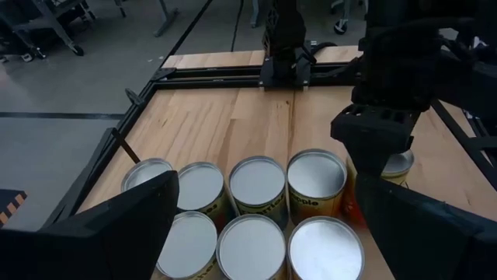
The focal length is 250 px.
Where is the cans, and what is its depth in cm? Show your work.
Position in the image: (260, 183)
Endpoints: (231, 195), (285, 191)
Apparent span = √((285 − 231)² + (195 − 191)²) = 54 px
Actual span ≈ 6.2 cm
Distance = focal length × actual span / apparent span = 250 × 6.2 / 54 = 28.7 cm
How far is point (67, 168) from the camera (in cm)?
199.0
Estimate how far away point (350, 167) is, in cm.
28.9
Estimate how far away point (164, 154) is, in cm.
54.6
